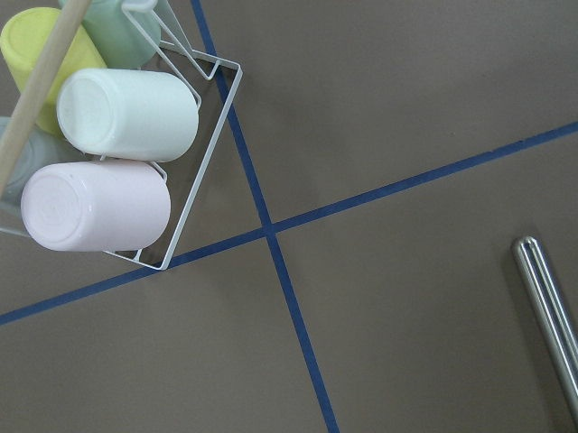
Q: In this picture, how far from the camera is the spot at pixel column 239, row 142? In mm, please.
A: It's about 438 mm away.
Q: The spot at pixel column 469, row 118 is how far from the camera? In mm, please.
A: It's roughly 423 mm from the lens.
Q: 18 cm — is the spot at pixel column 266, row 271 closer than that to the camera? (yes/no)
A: No
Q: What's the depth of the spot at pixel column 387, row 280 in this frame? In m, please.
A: Maybe 0.405 m.
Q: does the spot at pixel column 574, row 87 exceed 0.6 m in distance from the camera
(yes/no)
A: No
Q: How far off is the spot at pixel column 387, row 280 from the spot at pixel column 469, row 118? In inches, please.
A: I'd say 7.2 in.
